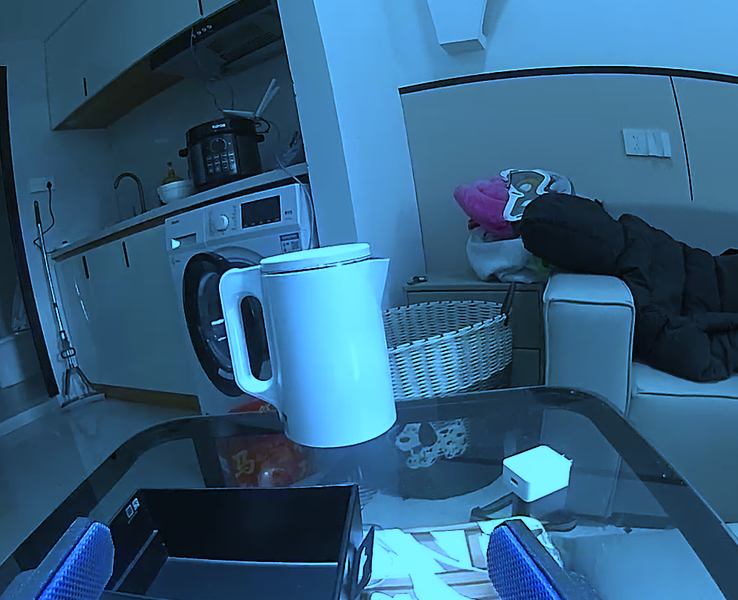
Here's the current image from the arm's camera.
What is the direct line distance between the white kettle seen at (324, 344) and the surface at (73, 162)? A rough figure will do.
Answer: 9 ft
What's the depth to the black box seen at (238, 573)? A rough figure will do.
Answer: 1 ft
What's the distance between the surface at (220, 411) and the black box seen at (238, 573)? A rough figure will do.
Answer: 4 ft
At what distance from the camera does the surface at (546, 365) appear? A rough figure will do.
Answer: 3 ft
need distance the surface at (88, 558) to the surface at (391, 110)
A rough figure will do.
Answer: 5 ft
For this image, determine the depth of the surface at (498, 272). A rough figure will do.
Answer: 4 ft
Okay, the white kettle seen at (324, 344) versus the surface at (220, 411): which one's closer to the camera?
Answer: The white kettle seen at (324, 344)
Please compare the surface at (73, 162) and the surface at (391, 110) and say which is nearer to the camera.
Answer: The surface at (391, 110)
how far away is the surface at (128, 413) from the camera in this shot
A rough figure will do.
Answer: 6 ft
